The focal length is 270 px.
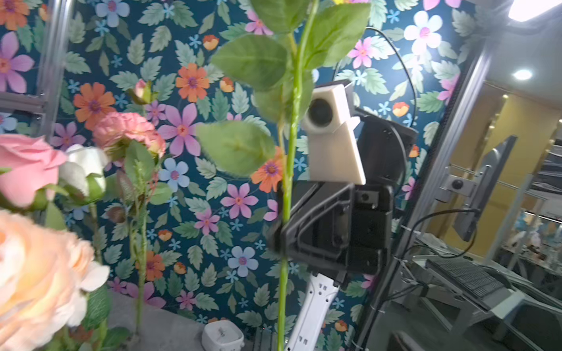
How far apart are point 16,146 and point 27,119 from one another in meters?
0.671

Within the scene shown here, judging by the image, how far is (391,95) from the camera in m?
0.694

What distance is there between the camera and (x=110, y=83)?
2.338 feet

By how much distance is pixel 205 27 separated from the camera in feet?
2.261

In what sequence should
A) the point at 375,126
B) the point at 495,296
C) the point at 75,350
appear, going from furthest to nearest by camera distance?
the point at 495,296
the point at 375,126
the point at 75,350

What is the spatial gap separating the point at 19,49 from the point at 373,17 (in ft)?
2.734

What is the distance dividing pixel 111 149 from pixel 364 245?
1.013 feet

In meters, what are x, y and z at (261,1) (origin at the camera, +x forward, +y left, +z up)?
(0.151, 0.011, 0.088)

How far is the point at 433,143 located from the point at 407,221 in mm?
200

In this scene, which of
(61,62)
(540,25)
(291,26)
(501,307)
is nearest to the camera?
(291,26)

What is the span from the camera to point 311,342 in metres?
0.472

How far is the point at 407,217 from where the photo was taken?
2.359 ft

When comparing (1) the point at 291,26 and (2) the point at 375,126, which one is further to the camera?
(2) the point at 375,126

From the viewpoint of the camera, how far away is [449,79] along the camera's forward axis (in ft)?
2.239

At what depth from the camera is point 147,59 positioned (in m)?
0.702

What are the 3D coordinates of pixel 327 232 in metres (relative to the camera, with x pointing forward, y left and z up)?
(0.206, -0.036, -0.042)

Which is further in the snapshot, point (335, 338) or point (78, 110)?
point (335, 338)

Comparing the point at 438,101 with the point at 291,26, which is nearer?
the point at 291,26

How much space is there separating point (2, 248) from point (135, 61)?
27.95 inches

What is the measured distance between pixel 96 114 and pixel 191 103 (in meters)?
0.268

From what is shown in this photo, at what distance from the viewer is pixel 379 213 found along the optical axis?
0.214m

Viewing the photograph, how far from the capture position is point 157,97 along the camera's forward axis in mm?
714

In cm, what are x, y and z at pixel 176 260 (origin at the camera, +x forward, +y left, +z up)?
(78.3, 32.0, -24.4)
